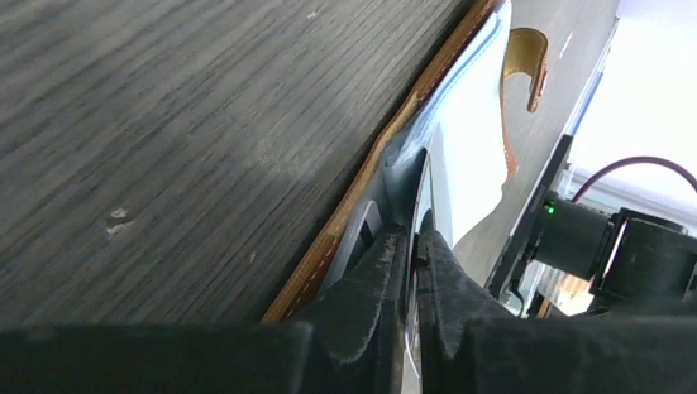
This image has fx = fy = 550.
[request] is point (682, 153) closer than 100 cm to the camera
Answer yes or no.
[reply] Yes.
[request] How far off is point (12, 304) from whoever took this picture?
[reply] About 6.6 cm.
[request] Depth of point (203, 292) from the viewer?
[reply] About 9.7 cm.
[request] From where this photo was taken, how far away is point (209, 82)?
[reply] About 7.9 cm.
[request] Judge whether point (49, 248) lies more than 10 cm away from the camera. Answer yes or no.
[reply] No.
